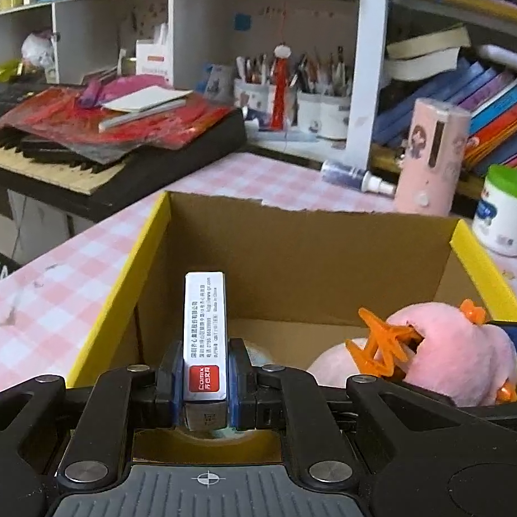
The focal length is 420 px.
(1) To protect a centred gripper from the keyboard at (5, 157), on which side should a bumper pad go, right or left?
A: left B: right
Solution: A
(2) If the keyboard at (5, 157) were pushed a little toward the right edge of the frame, would it get farther from the centre?
A: no B: yes
Solution: A
